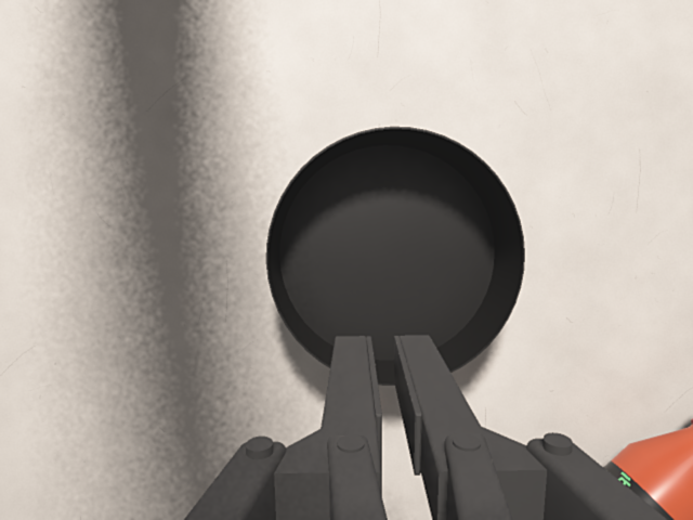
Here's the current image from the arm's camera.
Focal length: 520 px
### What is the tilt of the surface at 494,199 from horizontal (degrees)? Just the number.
88

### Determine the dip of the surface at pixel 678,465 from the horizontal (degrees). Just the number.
50

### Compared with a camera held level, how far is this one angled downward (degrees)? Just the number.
87

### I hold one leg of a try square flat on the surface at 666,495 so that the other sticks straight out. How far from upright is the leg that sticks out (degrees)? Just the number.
31

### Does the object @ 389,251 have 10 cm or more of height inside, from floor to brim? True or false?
false

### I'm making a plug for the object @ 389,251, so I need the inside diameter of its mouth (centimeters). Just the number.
14

